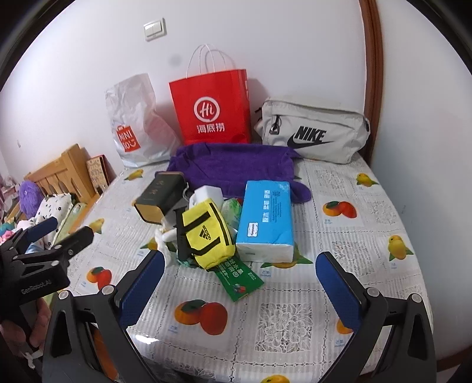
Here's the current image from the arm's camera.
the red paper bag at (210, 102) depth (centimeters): 49.0
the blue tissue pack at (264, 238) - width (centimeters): 8.4
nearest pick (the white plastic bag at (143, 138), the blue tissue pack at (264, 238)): blue tissue pack
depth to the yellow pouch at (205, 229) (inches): 11.4
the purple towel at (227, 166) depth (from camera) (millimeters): 521
